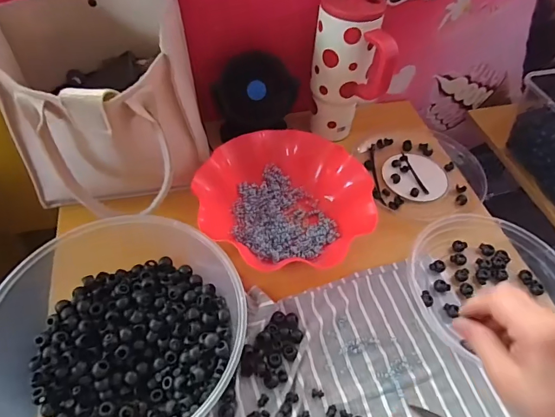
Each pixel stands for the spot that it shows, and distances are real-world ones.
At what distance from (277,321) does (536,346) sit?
9.89 inches

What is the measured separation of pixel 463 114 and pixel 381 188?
0.357 metres

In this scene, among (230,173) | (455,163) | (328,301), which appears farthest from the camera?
(455,163)

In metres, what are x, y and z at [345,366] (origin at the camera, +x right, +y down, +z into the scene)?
(0.074, 0.171, 0.442)

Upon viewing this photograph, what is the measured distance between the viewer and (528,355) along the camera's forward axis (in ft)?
0.999

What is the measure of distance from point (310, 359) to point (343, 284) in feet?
0.337

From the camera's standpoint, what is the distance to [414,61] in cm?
71.2

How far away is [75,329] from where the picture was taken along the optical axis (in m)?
0.410

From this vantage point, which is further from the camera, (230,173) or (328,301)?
(230,173)

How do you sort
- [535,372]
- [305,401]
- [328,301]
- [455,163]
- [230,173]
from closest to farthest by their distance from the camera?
[535,372] → [305,401] → [328,301] → [230,173] → [455,163]

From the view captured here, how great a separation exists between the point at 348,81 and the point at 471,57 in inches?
11.86

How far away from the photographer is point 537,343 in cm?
30.1

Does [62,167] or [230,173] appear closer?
[62,167]

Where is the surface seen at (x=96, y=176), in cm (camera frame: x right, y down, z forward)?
(-21.2, -3.7, 47.9)

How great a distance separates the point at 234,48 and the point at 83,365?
18.18 inches

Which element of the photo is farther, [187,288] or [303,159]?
[303,159]

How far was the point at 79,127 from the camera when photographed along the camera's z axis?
416 mm

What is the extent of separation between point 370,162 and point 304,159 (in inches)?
4.48

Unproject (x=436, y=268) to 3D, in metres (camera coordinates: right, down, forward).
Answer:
(0.201, 0.076, 0.516)

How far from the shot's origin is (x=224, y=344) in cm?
39.3

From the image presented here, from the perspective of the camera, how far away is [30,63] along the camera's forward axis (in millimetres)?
513

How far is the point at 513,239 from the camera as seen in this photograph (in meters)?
0.543

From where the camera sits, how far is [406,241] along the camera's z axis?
55.1 cm
